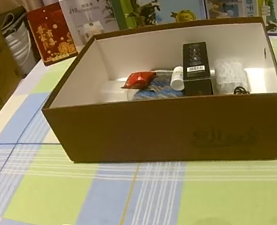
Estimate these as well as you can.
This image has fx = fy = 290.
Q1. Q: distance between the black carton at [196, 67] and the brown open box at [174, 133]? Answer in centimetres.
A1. 13.8 cm

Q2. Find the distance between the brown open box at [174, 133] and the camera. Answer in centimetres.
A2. 40.7 cm

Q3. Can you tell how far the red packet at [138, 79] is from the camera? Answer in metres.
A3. 0.559 m

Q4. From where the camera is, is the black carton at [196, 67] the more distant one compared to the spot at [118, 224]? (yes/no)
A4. yes

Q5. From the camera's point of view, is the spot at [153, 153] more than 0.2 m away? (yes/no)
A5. yes

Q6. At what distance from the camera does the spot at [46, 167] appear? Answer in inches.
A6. 20.2 in

